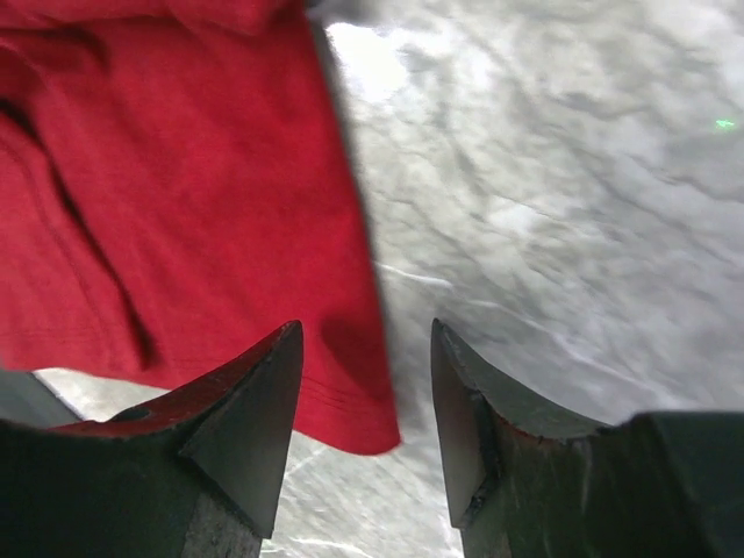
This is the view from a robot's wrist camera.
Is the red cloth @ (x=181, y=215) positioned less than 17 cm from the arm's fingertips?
Yep.

